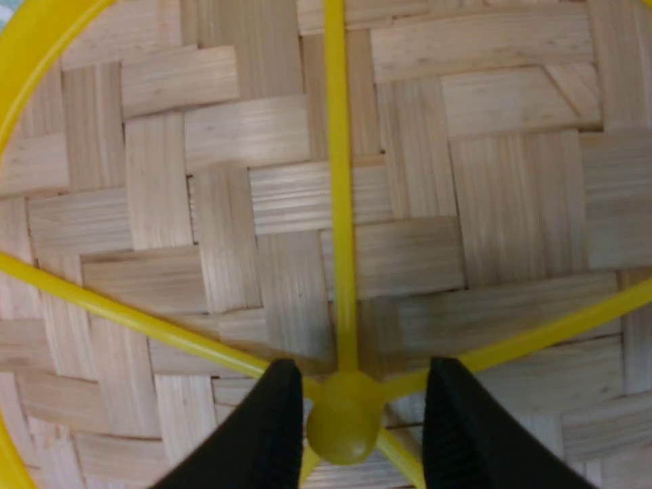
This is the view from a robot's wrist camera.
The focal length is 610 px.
The camera is separated from the point at (x=81, y=203) by 5.5 inches.
The image puts the point at (x=190, y=178) at a depth of 5.2 inches.
The point at (x=528, y=331) appears at a camera distance of 4.8 inches.
Measured from the camera, the point at (x=419, y=423) is 5.0 inches away.
From where the picture was taken, the point at (x=389, y=305) is about 4.9 inches away.
From the viewpoint of this photo, the point at (x=250, y=132) is 5.0 inches away.
The distance between the lens and the point at (x=319, y=320) is 5.0 inches.
